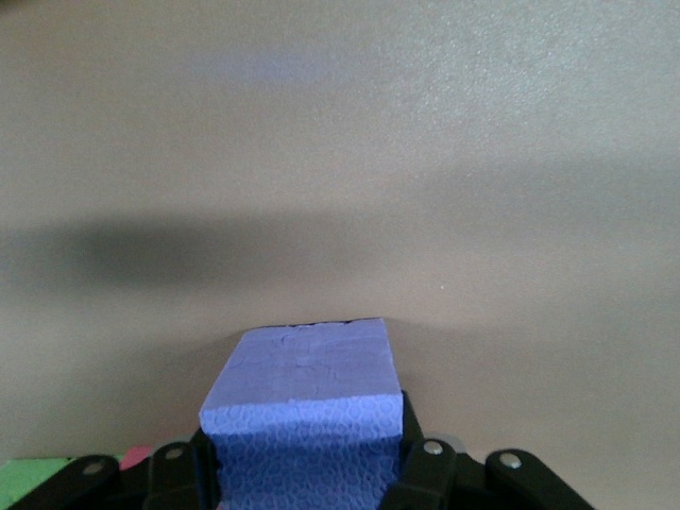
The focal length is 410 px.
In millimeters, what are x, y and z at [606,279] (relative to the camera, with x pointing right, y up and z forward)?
(110, -10, 170)

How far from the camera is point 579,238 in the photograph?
16.6 cm

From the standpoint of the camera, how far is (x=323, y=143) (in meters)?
0.159

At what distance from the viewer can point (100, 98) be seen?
0.514 ft

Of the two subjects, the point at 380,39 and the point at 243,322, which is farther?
the point at 243,322

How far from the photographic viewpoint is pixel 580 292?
17.1 cm

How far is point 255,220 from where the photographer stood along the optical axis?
167mm

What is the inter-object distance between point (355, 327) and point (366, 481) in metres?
0.061

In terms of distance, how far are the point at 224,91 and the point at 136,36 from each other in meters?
0.037

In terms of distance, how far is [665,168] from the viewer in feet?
0.521

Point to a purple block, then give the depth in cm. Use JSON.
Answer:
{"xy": [303, 408], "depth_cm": 11.4}

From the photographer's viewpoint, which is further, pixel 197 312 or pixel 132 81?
pixel 197 312

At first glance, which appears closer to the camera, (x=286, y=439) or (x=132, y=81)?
(x=286, y=439)

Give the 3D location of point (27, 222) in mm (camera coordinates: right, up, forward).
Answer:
(-131, 14, 169)

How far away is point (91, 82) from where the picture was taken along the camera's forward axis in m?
0.155

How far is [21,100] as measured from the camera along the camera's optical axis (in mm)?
157

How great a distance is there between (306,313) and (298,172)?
0.059m

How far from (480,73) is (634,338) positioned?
130 mm
